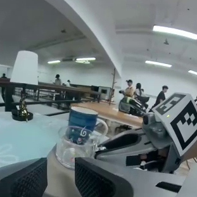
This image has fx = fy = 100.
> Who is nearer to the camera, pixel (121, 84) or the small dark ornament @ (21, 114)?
the small dark ornament @ (21, 114)
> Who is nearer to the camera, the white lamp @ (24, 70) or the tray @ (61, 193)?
the tray
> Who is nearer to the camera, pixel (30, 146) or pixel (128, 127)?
pixel (30, 146)
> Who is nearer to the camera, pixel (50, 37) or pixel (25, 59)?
pixel (25, 59)
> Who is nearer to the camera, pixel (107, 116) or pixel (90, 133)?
pixel (90, 133)
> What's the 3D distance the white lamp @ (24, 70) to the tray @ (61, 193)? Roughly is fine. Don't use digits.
twenty inches
